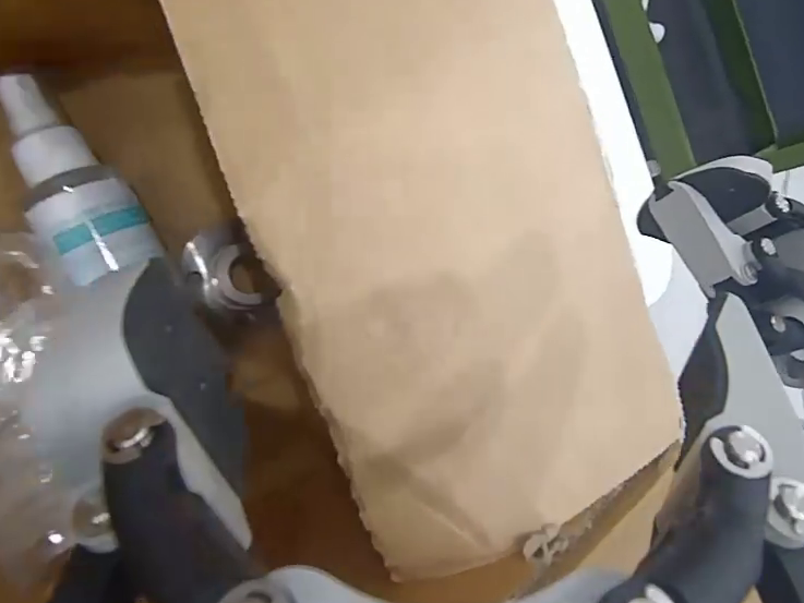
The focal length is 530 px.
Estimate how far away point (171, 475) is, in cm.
7.5
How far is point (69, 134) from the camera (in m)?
0.196
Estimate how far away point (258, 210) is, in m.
0.135
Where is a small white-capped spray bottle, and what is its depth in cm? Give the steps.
Pixel: (71, 203)
Opposite edges: (27, 207), (94, 154)
Span in pixels = sqrt((94 - 27)**2 + (207 - 154)**2) = 85 px
Physical span ~ 3.0 cm
Depth = focal length * physical span / span in pixels = 530 * 3.0 / 85 = 18.7 cm
